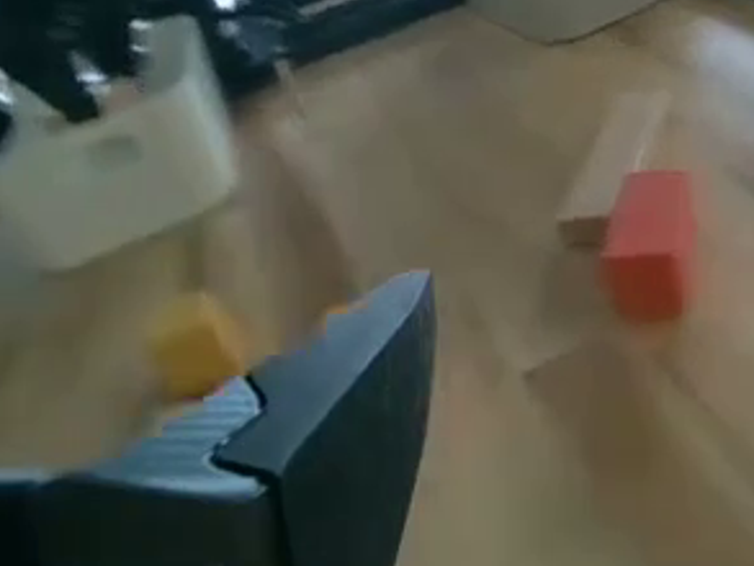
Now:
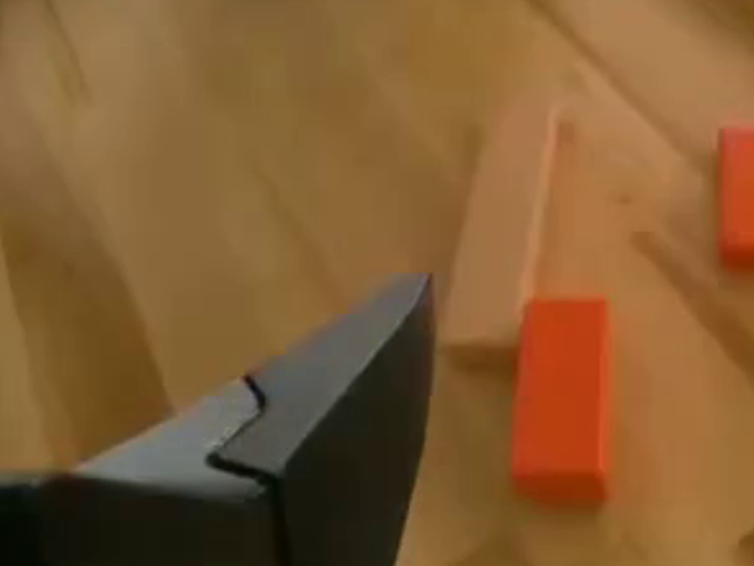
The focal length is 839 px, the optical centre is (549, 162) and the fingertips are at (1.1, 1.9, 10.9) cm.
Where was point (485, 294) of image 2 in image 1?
[593, 198]
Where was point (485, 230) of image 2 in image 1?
[597, 164]
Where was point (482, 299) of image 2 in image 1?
[591, 201]
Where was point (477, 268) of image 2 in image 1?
[590, 184]
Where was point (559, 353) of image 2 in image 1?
[648, 201]
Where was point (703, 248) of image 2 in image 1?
out of view
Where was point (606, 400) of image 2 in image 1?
[680, 222]
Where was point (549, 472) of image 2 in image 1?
[633, 255]
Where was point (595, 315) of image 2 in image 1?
[679, 180]
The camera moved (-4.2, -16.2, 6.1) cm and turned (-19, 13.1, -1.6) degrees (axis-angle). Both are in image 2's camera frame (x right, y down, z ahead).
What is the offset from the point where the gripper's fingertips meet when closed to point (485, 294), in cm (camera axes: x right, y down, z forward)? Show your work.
Same point in image 1: (593, 198)
Lens distortion: small
Without the rotation = (593, 198) rotated by (19, -13.1, 1.6) degrees = (399, -92)
Shift in y = -92 - 294 = -386 px
Pixels from centre = -92 - 162 = -254 px
Depth = (focal length * move down - pixels from centre * move ahead) / shift = (839 * (-16.2) - (-254) * 6.1) / (-386) = (-13591.8 - (-1549.4)) / (-386) = -12042.4 / (-386) = 31.2 cm
Right of the camera = (x - centre x) * depth / focal length = (485 - 549) * 31.2 / 839 = -2.4 cm
Down from the camera = (y - centre y) * depth / focal length = (294 - 162) * 31.2 / 839 = 4.9 cm
From the fingertips = (right, down, depth) - fingertips = (-2.4, 4.9, 31.2) - (1.1, 1.9, 10.9) = (-3.5, 3.0, 20.3) cm
If I closed now, would that point be between the fingertips? no
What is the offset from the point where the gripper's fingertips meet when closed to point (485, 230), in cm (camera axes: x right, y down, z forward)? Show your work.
Same point in image 1: (597, 164)
Lens distortion: small
Without the rotation = (597, 164) rotated by (19, -13.1, 1.6) degrees = (403, -129)
Shift in y = -129 - 230 = -359 px
Pixels from centre = -129 - 162 = -291 px
Depth = (focal length * move down - pixels from centre * move ahead) / shift = (839 * (-16.2) - (-291) * 6.1) / (-359) = (-13591.8 - (-1775.1)) / (-359) = -11816.7 / (-359) = 32.9 cm
Right of the camera = (x - centre x) * depth / focal length = (485 - 549) * 32.9 / 839 = -2.5 cm
Down from the camera = (y - centre y) * depth / focal length = (230 - 162) * 32.9 / 839 = 2.7 cm
From the fingertips = (right, down, depth) - fingertips = (-2.5, 2.7, 32.9) - (1.1, 1.9, 10.9) = (-3.6, 0.8, 22.0) cm
If I closed now, would that point be between the fingertips? no
